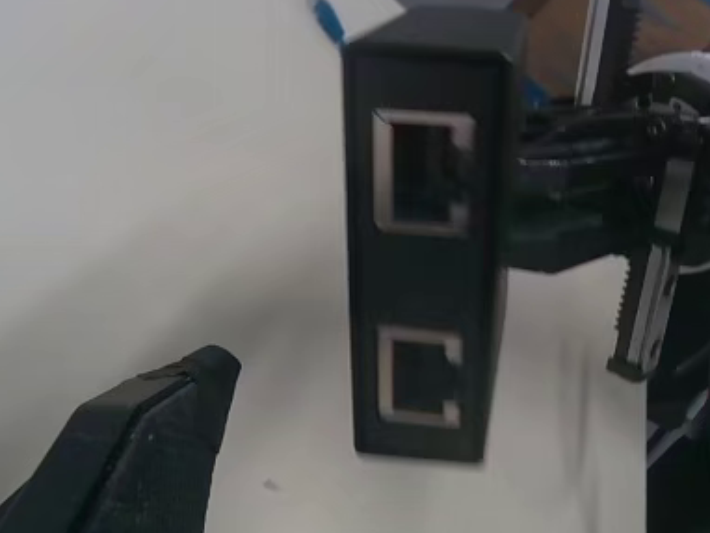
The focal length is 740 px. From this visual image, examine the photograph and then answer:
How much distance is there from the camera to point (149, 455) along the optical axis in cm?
7.4

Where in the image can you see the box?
[426, 238]

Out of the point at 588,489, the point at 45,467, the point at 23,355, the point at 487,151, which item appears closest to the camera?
the point at 45,467

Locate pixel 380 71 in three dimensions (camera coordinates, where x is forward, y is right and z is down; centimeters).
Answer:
(9.1, 0.3, -2.4)

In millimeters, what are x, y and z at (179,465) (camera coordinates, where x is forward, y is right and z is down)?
(82, -19, 22)

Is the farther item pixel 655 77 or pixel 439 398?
pixel 655 77

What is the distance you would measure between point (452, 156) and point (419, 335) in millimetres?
25

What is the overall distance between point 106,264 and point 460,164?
180 millimetres

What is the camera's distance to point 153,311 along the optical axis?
245 millimetres

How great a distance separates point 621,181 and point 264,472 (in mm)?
136

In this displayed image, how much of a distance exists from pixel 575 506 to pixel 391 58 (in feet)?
0.910

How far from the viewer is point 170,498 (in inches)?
3.11

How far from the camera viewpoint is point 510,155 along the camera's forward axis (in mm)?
93

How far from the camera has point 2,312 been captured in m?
0.210

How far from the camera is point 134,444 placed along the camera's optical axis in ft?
0.234

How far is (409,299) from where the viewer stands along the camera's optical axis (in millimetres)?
100

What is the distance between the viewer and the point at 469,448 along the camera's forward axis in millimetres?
107

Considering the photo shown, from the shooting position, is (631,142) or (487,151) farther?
(631,142)
